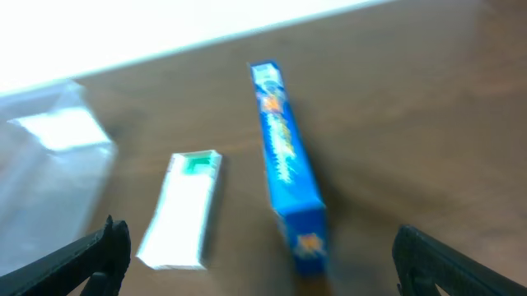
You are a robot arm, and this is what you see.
How much reach is still needed along the approach axis to get level with the blue box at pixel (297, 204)? (Unit: inches) Format: JSON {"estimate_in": 1.9}
From the jaws, how far left or right is the blue box? (Unit: inches) Format: JSON Count left as positive. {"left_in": -0.8}
